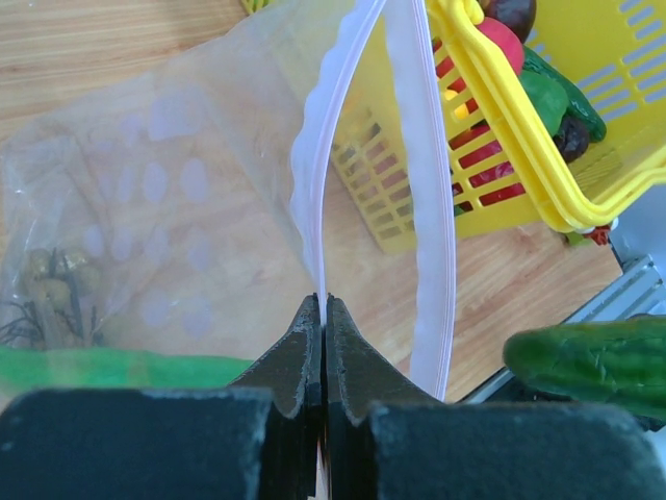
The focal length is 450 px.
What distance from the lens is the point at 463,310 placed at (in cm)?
50.7

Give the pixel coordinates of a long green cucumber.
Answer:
(648, 367)

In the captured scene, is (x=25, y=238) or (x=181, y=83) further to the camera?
(x=181, y=83)

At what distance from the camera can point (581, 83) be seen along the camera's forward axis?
496mm

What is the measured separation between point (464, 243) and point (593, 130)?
7.00 inches

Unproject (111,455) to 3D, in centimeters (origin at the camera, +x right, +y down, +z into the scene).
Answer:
(-1.5, 1.4, 3.1)

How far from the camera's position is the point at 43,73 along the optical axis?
376mm

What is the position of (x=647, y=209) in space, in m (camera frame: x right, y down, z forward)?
(0.472, -0.060, 0.673)

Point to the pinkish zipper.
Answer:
(431, 208)

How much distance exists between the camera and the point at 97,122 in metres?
0.384

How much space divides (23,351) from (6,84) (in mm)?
216

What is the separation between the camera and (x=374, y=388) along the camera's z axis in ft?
0.259

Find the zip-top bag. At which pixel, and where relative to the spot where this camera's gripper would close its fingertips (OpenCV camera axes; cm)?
(160, 208), offset (-14.8, -5.5, 24.2)

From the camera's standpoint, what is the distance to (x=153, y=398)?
34 mm

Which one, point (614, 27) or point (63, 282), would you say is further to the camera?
point (614, 27)

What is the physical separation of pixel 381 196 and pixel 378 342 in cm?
14.5

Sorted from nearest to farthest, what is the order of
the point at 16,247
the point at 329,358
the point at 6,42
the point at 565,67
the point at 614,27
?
the point at 329,358
the point at 16,247
the point at 6,42
the point at 614,27
the point at 565,67

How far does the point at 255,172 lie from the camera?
1.398 ft

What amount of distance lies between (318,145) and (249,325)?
29.6cm

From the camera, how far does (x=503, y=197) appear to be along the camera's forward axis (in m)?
0.311
